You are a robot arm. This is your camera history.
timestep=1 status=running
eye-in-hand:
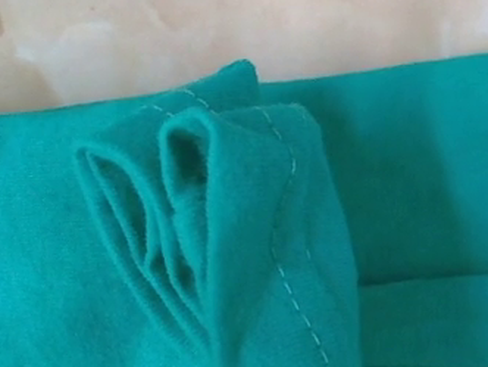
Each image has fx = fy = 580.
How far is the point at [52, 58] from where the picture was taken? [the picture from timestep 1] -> about 132 millimetres
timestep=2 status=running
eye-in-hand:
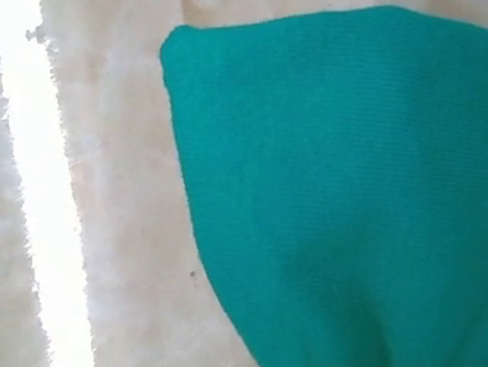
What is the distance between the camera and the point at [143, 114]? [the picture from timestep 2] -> about 184 millimetres
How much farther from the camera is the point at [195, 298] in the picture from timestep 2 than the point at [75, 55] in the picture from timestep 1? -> 53 millimetres
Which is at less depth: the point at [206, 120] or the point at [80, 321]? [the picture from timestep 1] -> the point at [206, 120]
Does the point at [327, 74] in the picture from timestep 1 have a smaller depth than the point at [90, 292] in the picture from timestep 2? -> yep
